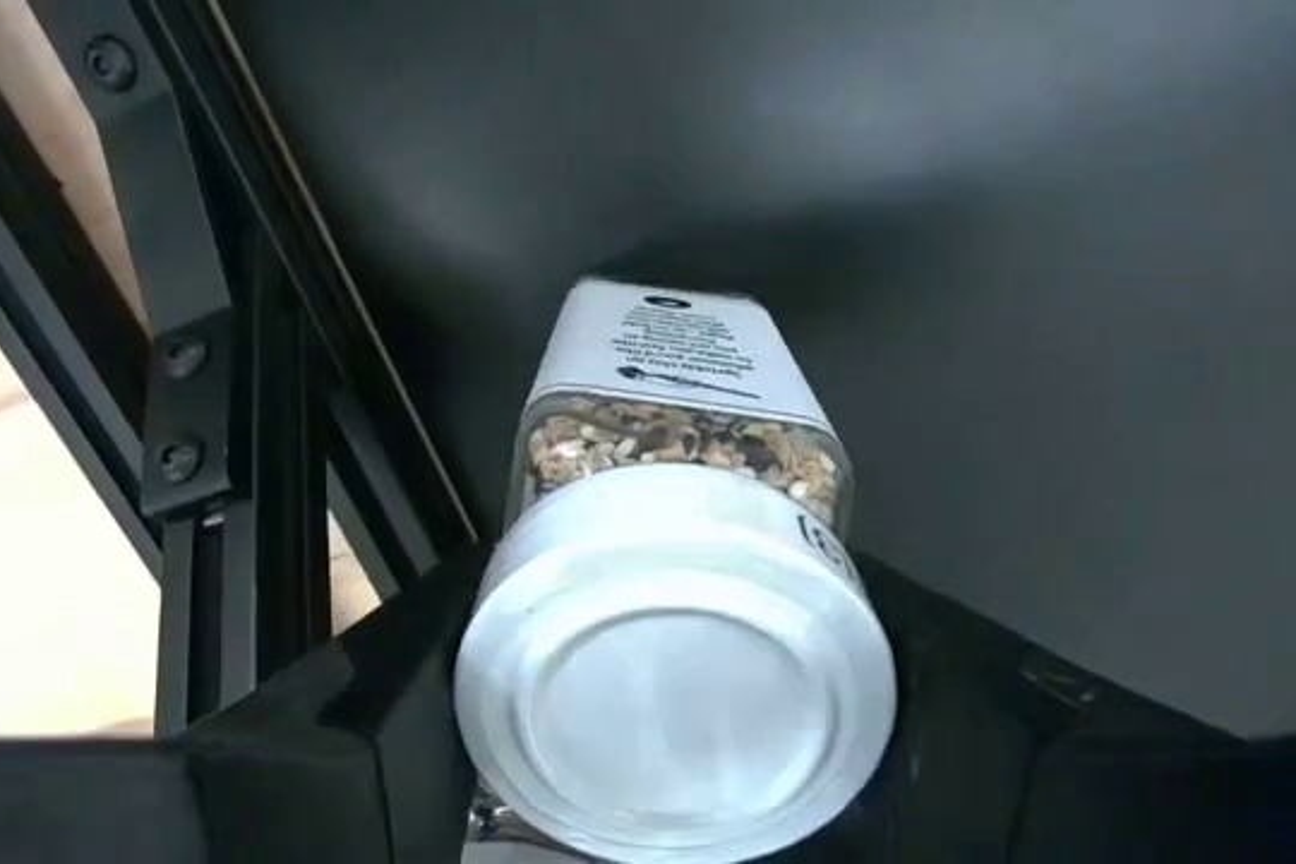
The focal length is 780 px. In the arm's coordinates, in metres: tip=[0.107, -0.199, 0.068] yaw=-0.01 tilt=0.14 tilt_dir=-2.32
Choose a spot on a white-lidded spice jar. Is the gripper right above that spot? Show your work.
White-lidded spice jar: pixel (678, 598)
Where the gripper would land: (654, 576)
Error right in the picture ≈ 0.002 m
Error up in the picture ≈ 0.019 m, after correcting for the viewing angle (in raw pixels, the point is below the landing spot)
Picture right, in the arm's axes = (cos(yaw), sin(yaw)) = (cos(-0.01), sin(-0.01)) = (1.000, -0.010)
Picture up, in the arm's axes = (-sin(yaw), cos(yaw)) = (0.010, 1.000)
Move = error right * picture right + error up * picture up = 0.002 * (1.000, -0.010) + 0.019 * (0.010, 1.000) = (0.002, 0.019) m
Target = tip + move = (0.107, -0.199) + (0.002, 0.019) = (0.109, -0.180) m
Length of the move = sqrt(0.002^2 + 0.019^2) = 0.019 m
Lined up (within 0.02 m)? 0.019 < 0.02, so yes
